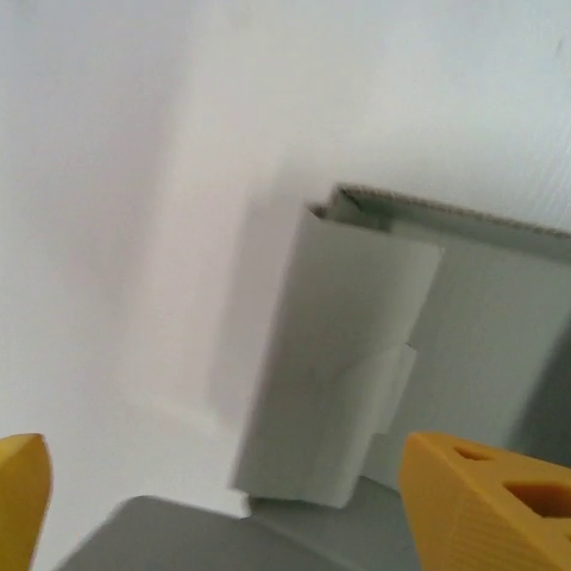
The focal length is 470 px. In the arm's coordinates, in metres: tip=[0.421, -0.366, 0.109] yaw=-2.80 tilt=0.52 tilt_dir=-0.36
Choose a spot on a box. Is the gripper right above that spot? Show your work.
Box: pixel (340, 358)
Going straight down, the gripper lands at: (302, 372)
Error right in the picture ≈ 0.010 m
Error up in the picture ≈ 0.004 m
Picture right, in the arm's axes = (cos(yaw), sin(yaw)) = (cos(-2.80), sin(-2.80)) = (-0.942, -0.335)
Picture up, in the arm's axes = (-sin(yaw), cos(yaw)) = (0.335, -0.942)
Move = error right * picture right + error up * picture up = 0.010 * (-0.942, -0.335) + 0.004 * (0.335, -0.942) = (-0.008, -0.007) m
Target = tip + move = (0.421, -0.366) + (-0.008, -0.007) = (0.413, -0.373) m
Length of the move = sqrt((-0.008)^2 + (-0.007)^2) = 0.011 m
Lined up (within 0.02 m)? 0.011 < 0.02, so yes
